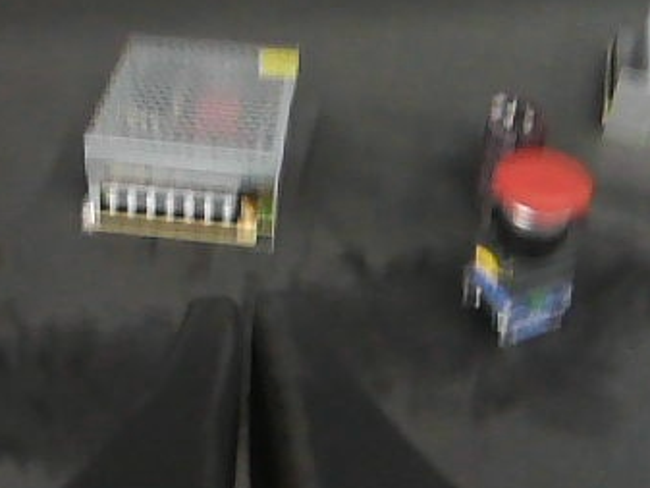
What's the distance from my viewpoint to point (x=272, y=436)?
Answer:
Roughly 3.9 inches from the viewpoint.
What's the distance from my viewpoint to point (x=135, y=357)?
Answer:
Roughly 16.1 inches from the viewpoint.
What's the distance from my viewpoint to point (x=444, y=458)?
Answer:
Roughly 15.2 inches from the viewpoint.
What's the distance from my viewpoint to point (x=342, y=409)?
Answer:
Roughly 3.6 inches from the viewpoint.
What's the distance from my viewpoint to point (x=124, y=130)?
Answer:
Roughly 18.3 inches from the viewpoint.
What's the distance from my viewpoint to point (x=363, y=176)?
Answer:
Roughly 20.5 inches from the viewpoint.
